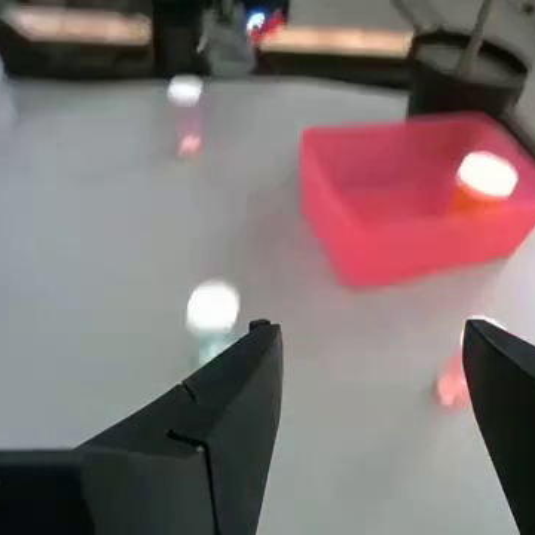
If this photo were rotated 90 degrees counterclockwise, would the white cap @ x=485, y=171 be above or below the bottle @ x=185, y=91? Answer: above
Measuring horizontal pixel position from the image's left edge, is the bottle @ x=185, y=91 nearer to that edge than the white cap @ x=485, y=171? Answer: yes
